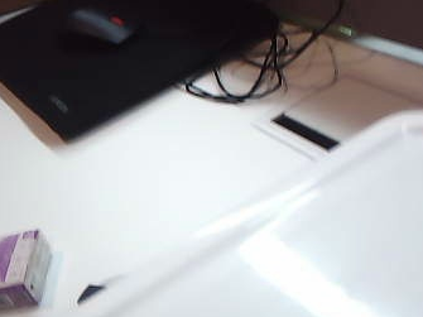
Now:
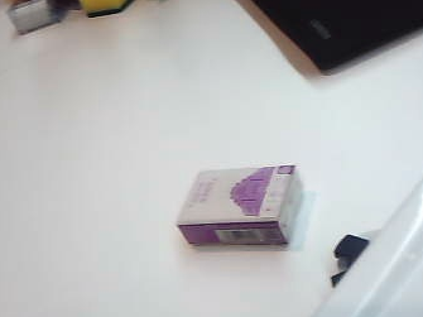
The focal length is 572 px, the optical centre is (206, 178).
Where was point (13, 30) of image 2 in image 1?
out of view
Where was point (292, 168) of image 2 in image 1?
[36, 232]
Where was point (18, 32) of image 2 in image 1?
out of view
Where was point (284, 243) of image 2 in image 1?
[34, 303]
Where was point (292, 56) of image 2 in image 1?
[36, 129]
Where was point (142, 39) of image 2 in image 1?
out of view
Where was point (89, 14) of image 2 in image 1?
out of view
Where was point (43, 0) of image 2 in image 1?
out of view
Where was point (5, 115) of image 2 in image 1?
out of view
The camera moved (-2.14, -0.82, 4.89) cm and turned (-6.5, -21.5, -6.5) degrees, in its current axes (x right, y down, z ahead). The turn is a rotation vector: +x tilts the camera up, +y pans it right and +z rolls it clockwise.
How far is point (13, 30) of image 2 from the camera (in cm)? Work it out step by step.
In image 1: out of view, so can't triangulate
Depth ≈ 97.4 cm
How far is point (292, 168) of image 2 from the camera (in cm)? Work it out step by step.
In image 1: (36, 232)
Lens distortion: small
With the camera's turn undone = (36, 232) rotated by (6.5, 21.5, 6.5) degrees = (254, 159)
Shift in x = 254 - 292 = -38 px
Pixels from centre = 254 - 206 = 48 px
Depth = (focal length * move right - pixels from centre * move ahead) / shift = (572 * (-2.14) - 48 * 4.89) / (-38) = (-1224.08 - 234.72) / (-38) = -1458.8 / (-38) = 38.4 cm
